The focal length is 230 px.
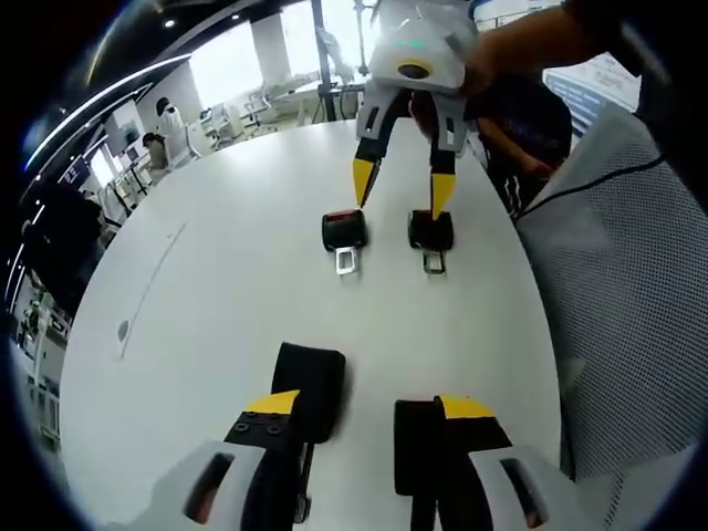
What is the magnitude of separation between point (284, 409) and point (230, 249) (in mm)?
267

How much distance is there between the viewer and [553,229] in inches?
8.06

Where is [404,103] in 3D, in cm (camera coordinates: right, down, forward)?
(3.8, -17.8, 18.2)

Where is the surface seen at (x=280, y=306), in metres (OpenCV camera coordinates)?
(-0.086, 0.025, 0.224)

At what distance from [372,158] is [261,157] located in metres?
0.415

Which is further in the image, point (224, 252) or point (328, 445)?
point (224, 252)

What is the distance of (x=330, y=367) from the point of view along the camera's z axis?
0.159 m

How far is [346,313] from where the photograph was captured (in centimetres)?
21.4

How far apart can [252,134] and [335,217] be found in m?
3.611

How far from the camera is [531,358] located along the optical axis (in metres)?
0.169

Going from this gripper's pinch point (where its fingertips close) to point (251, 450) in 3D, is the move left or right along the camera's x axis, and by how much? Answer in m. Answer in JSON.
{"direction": "left", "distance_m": 0.041}

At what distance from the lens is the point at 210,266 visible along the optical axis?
270 mm

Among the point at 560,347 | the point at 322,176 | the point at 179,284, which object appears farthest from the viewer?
the point at 322,176

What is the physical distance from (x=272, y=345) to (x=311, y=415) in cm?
8.5

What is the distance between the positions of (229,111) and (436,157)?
4.165m

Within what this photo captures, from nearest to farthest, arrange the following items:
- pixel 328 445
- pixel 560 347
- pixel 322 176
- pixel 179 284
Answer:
pixel 328 445
pixel 560 347
pixel 179 284
pixel 322 176

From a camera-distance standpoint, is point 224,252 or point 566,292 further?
point 224,252

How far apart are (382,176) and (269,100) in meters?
3.920

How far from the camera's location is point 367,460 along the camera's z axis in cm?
14.0

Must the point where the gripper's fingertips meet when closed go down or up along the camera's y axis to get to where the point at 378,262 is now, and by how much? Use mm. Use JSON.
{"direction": "up", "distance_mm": 79}

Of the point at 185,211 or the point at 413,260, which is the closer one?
the point at 413,260

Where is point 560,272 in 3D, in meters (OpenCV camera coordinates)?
(0.210, -0.011, 0.192)

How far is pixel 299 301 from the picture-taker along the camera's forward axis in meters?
0.226

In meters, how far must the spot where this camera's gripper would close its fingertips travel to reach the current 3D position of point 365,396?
0.064

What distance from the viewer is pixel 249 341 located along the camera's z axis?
8.09 inches

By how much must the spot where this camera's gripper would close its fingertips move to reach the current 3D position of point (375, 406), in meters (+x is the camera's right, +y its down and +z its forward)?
(0.004, 0.038, 0.050)

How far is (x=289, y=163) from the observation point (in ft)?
1.367
